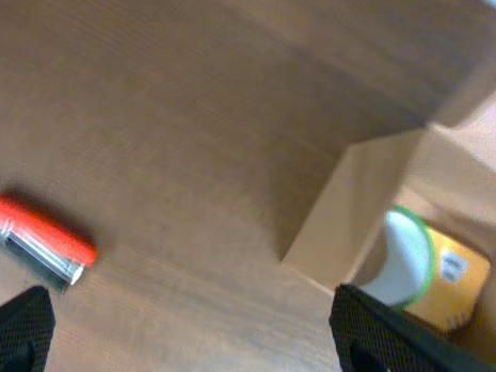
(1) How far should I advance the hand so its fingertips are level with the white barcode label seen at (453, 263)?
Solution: To be level with the white barcode label seen at (453, 263), the gripper must still advance 18.6cm.
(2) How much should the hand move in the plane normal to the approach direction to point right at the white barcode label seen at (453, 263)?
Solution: The sideways and vertical offset from the gripper's axis to the white barcode label seen at (453, 263) is 24.3cm right and 14.0cm down.
